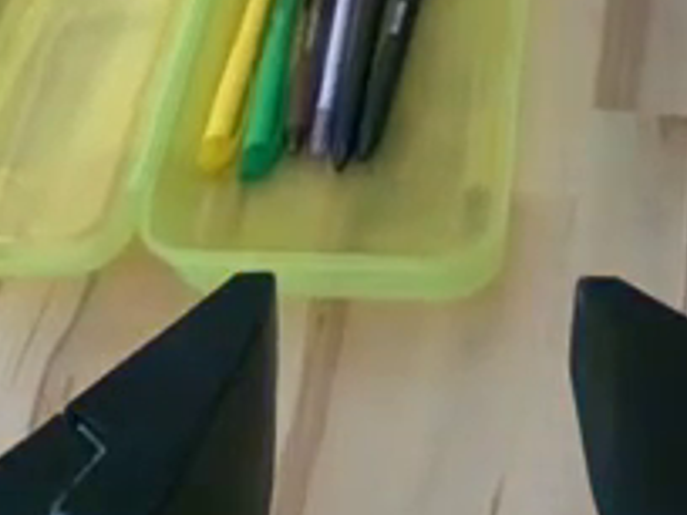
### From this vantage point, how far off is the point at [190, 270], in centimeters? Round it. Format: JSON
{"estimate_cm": 43}

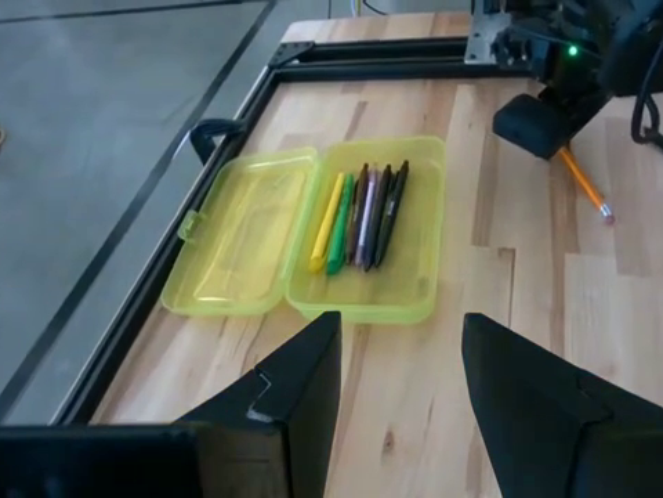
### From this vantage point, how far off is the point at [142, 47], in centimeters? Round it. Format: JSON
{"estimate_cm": 289}

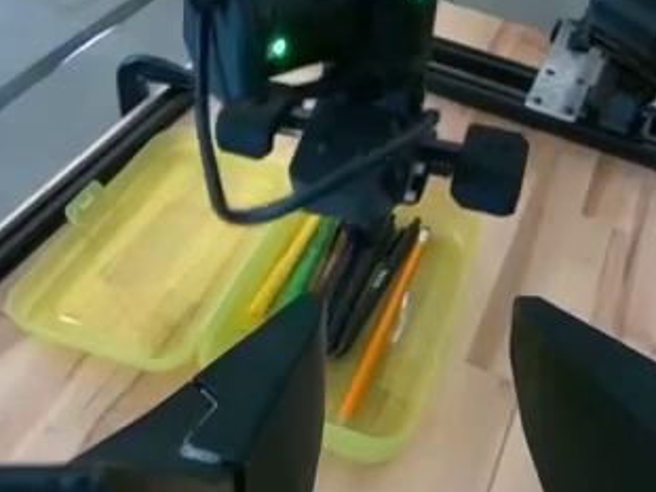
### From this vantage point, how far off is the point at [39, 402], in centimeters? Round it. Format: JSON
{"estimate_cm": 44}

